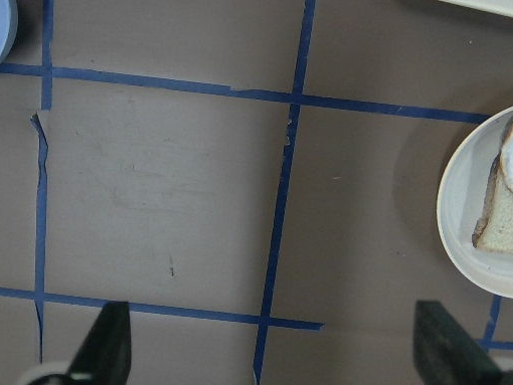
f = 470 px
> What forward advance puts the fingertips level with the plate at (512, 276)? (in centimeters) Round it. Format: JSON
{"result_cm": 30}
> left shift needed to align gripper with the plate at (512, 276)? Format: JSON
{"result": false}
